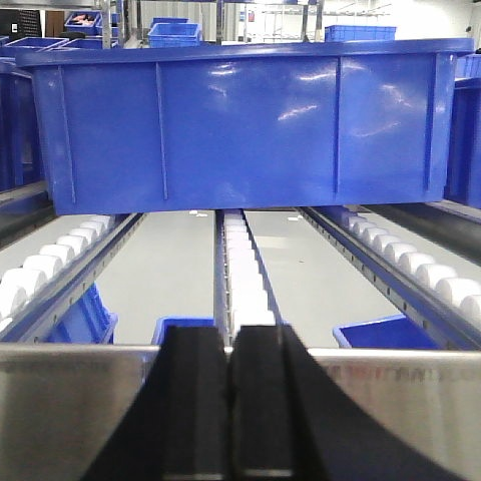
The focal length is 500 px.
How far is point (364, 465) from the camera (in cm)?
6.5
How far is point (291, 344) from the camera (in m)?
0.10
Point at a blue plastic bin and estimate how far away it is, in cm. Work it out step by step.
Pixel: (281, 124)
Edge pixels: (41, 133), (449, 121)
Size in the image = √((449 − 41)² + (133 − 121)²) = 408 px
Real size ≈ 42.9 cm
Depth = focal length × real size / size in the image = 500 × 42.9 / 408 = 52.6 cm
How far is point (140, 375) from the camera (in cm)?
16.8
